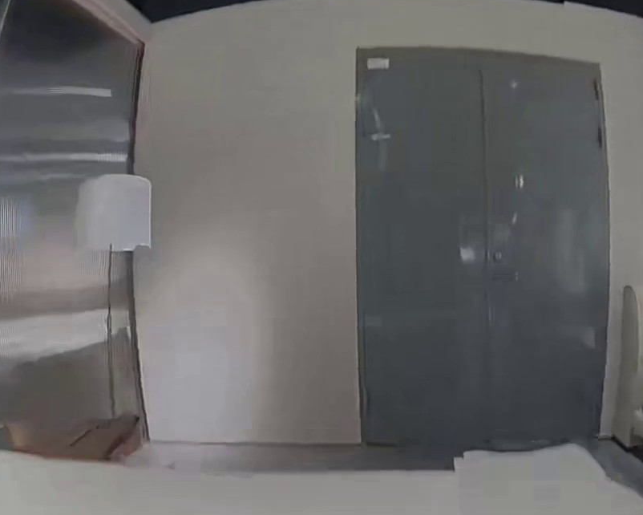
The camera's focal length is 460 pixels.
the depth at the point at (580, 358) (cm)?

224.6 centimeters.

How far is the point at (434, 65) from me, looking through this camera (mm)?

2507 millimeters.

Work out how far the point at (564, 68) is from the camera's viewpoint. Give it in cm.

238.0 centimeters.

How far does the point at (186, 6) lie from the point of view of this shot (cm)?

280.8 centimeters.

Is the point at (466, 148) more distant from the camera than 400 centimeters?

No.

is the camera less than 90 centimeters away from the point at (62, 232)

No.

